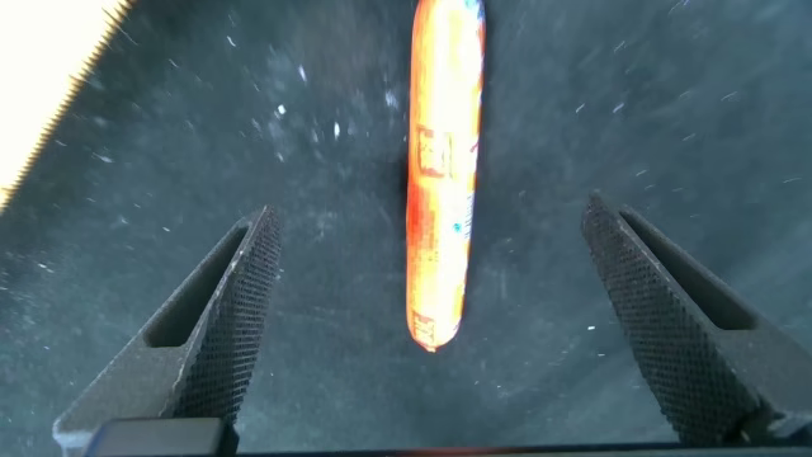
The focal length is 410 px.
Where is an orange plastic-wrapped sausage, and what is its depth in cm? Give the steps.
Position in the image: (442, 178)
Edges: (409, 174), (475, 176)
Apparent size = sqrt((475 - 409)^2 + (176 - 174)^2) = 66 px
Actual size: about 2.8 cm
Distance = focal length * actual size / apparent size = 410 * 2.8 / 66 = 17.4 cm
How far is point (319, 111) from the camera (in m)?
0.185
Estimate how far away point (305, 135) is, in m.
0.189
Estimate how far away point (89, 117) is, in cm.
18.0
